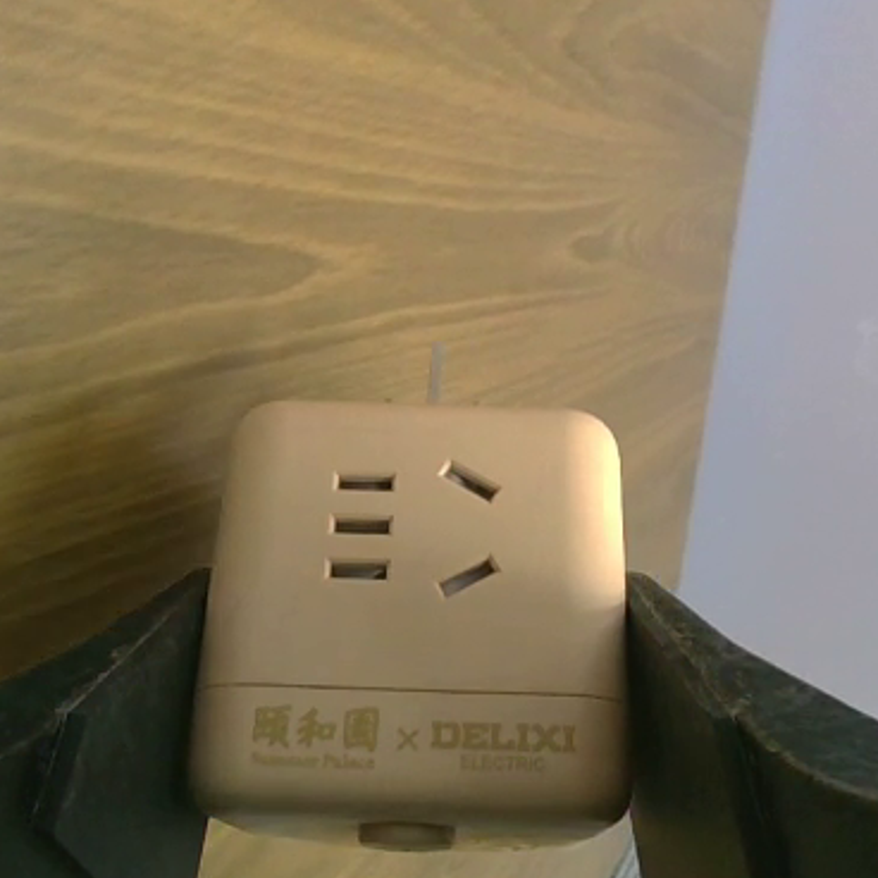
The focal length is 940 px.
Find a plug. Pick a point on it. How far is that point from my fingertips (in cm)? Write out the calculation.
Where the fingertips would meet: at (421, 590), depth ≈ 14.9 cm
Plug: at (411, 678), depth ≈ 11.5 cm
Ahead = object depth − fingertip depth = 11.5 − 14.9 = -3.4 cm
Right of the fingertips ≈ 0.0 cm
Down from the fingertips ≈ 0.7 cm
Distance = √(ahead² + right² + down²) = √((-3.4)² + 0.0² + 0.7²) = 3.5 cm
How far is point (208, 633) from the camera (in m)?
0.121
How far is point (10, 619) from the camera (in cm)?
13.4
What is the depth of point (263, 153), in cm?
16.3
